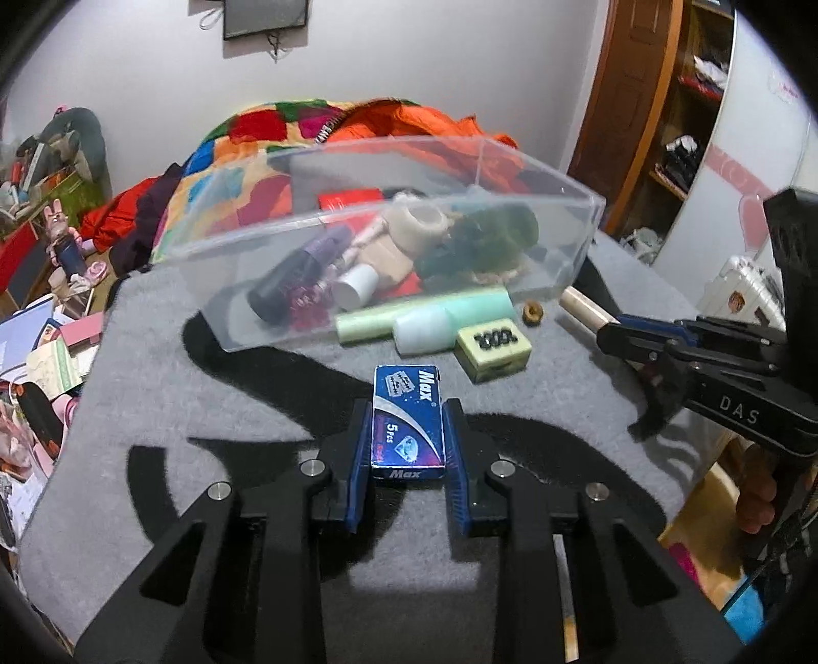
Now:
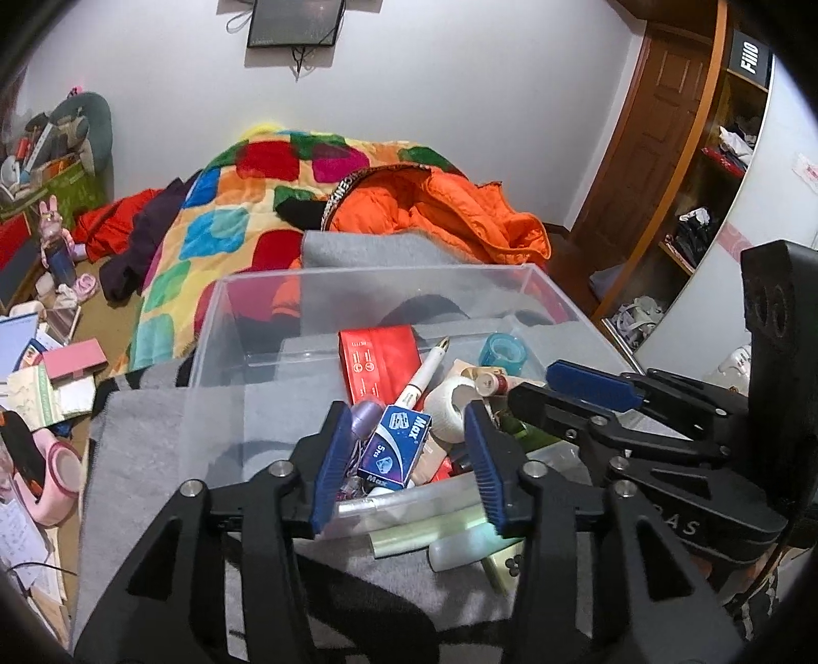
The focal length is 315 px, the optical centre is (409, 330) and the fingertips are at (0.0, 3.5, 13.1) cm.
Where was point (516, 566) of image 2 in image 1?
[486, 341]
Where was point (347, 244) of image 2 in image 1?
[332, 165]
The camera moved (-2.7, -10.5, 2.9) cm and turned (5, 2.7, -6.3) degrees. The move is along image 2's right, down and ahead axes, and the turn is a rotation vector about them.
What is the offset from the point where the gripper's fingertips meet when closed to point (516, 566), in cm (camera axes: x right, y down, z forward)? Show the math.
In image 1: (486, 341)
Lens distortion: too large to triangulate
Depth by eye ≈ 12.7 cm
Right of the camera ≈ 5.7 cm
Down from the camera ≈ 12.7 cm
Offset = (right, down, depth) − fingertips = (5.7, 12.7, 12.7) − (0.0, 3.5, 13.1) = (5.7, 9.2, -0.4) cm
Between the fingers? no
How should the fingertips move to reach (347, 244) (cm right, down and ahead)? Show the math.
In image 1: (332, 165)
Lens distortion: too large to triangulate
Depth by eye ≈ 33.4 cm
Right of the camera ≈ -6.8 cm
Down from the camera ≈ -9.4 cm
Offset = (right, down, depth) − fingertips = (-6.8, -9.4, 33.4) − (0.0, 3.5, 13.1) = (-6.8, -12.9, 20.3) cm
Between the fingers? no
